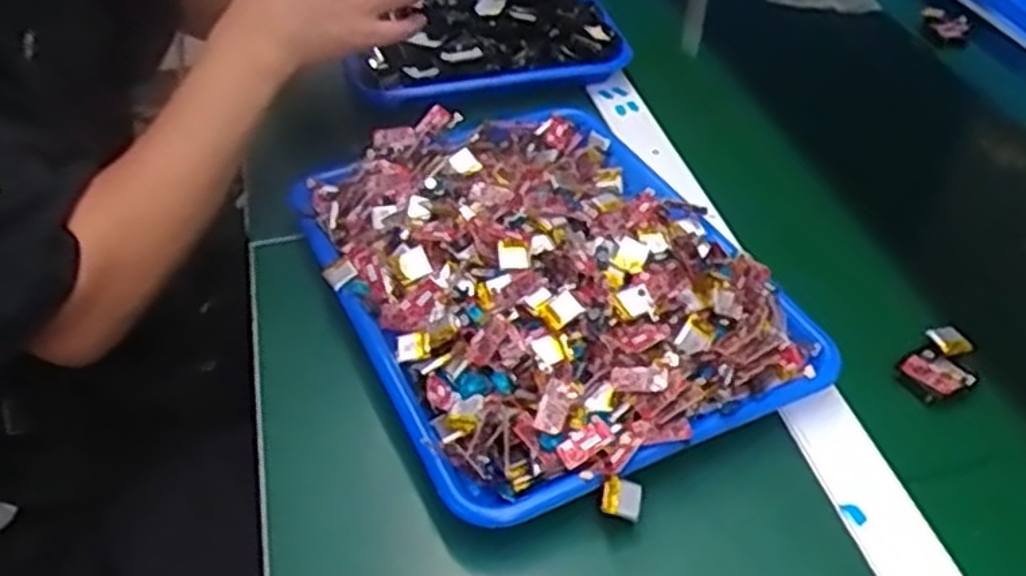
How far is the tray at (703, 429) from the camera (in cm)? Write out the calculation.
Edges: (434, 492), (809, 317)
True span ≈ 26.9 cm
Span in pixels = √((809 - 434)² + (492 - 317)²) = 414 px
Focal length ≈ 910 px
Depth = focal length × true span / span in pixels = 910 × 26.9 / 414 = 59.1 cm
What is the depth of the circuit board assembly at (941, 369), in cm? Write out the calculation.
Edges: (968, 338), (916, 395)
True span ≈ 4.6 cm
Span in pixels = √((968 - 916)² + (395 - 338)²) = 77 px
Depth = focal length × true span / span in pixels = 910 × 4.6 / 77 = 54.4 cm
